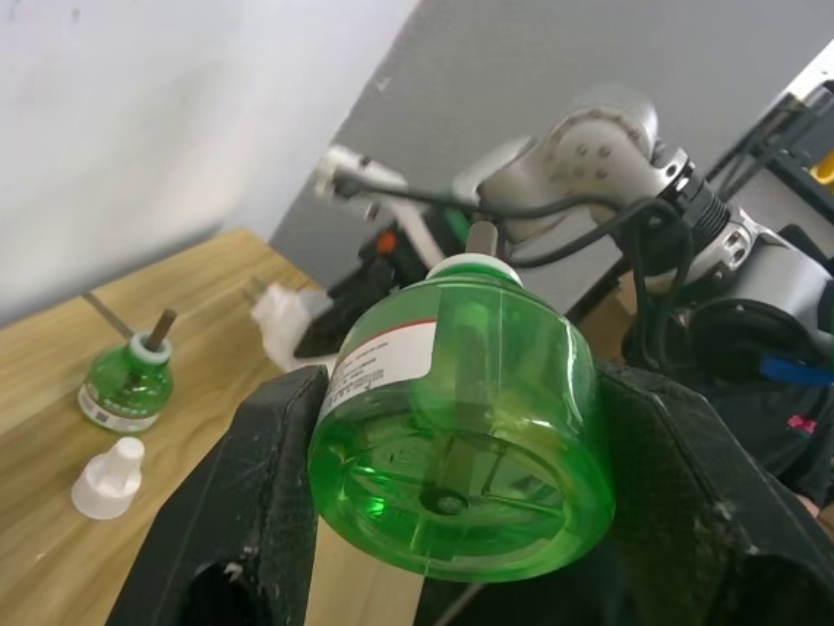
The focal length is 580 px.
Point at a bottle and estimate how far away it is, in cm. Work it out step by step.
Location: (458, 465)
Edges: (312, 438), (599, 403)
Size in the image = √((599 − 312)² + (438 − 403)²) = 289 px
Physical size ≈ 4.2 cm
Distance from the camera = focal length × physical size / size in the image = 580 × 4.2 / 289 = 8.4 cm
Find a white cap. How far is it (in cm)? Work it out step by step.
Location: (107, 486)
Edges: (87, 517), (137, 439)
Size in the image = √((137 − 87)² + (517 − 439)²) = 93 px
Physical size ≈ 4.0 cm
Distance from the camera = focal length × physical size / size in the image = 580 × 4.0 / 93 = 24.9 cm
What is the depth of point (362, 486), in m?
0.085
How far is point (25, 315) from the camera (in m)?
0.345
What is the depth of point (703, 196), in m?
0.303
